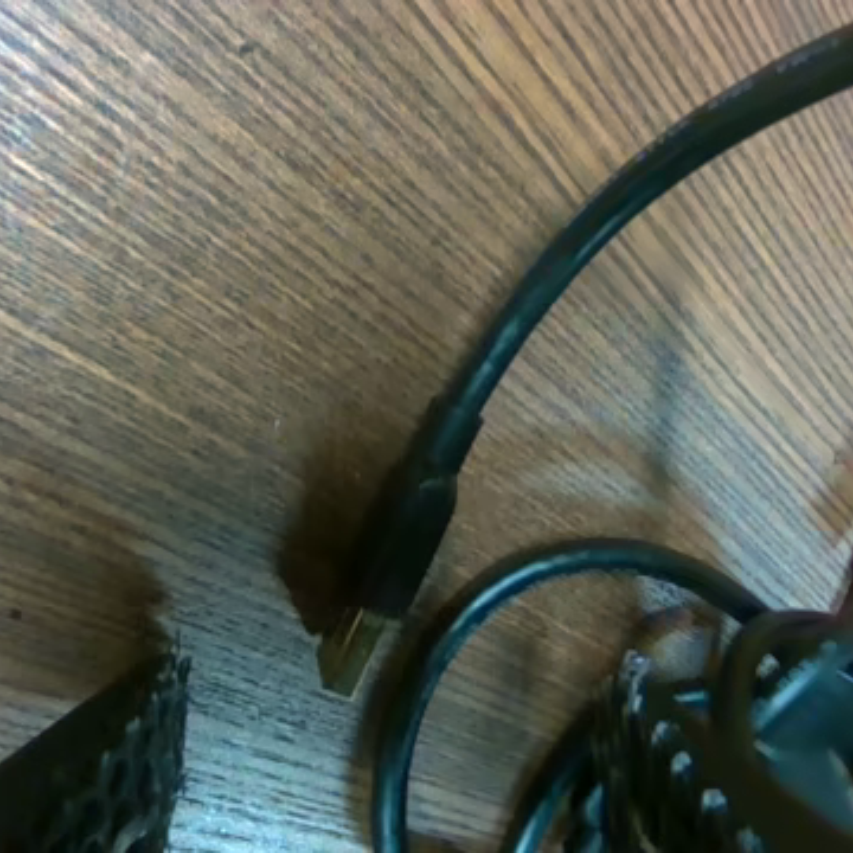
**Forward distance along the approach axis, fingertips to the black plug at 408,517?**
2.0 cm or so.

